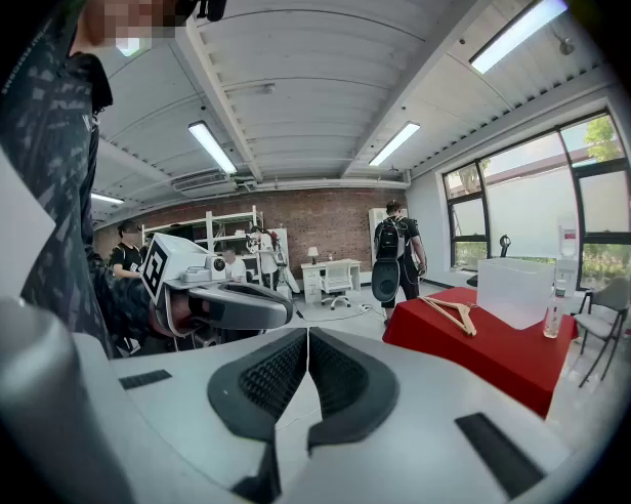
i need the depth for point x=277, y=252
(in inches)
92.9 in
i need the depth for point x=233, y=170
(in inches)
88.2 in
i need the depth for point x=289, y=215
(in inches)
145.5 in
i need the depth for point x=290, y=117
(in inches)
67.3 in
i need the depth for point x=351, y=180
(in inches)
132.2 in
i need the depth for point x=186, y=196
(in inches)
122.9 in
